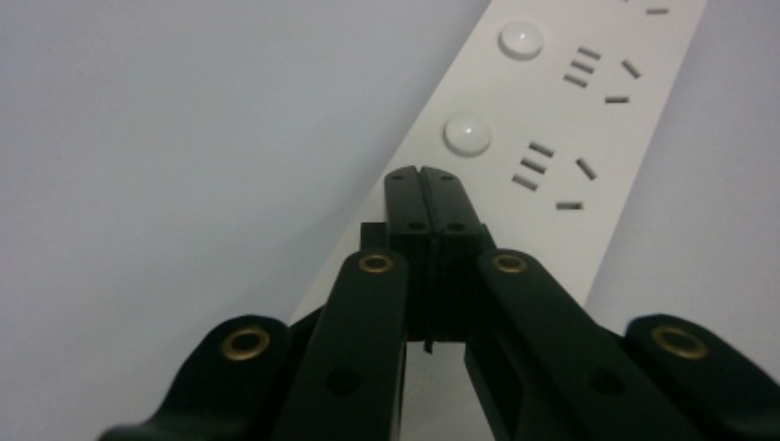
What's the depth to the round white button at (468, 135)? Reply in plain English.
Answer:
12 cm, roughly.
